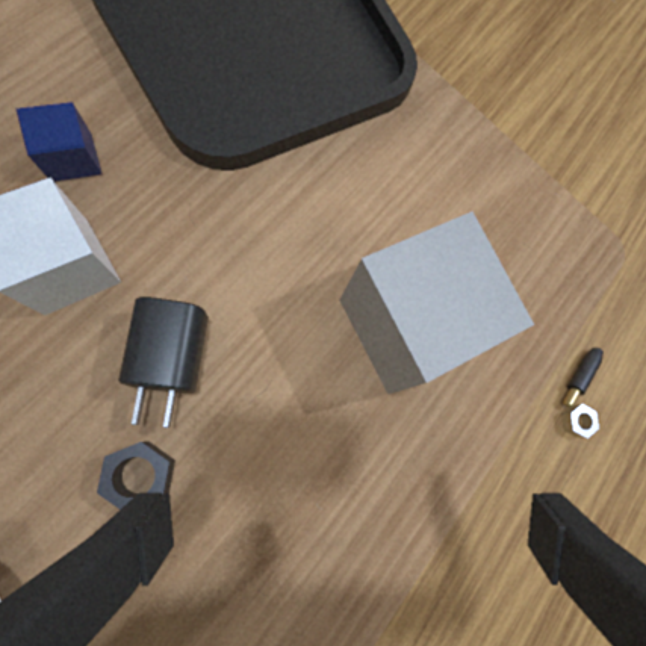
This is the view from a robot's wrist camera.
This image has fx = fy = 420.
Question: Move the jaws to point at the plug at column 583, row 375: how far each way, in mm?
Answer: 130mm right, 11mm up

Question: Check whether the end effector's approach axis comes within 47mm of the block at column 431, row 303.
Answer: Nope

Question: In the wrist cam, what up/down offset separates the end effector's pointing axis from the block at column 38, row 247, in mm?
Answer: 78mm up

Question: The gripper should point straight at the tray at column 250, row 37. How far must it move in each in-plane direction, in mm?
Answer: 57mm left, 197mm up

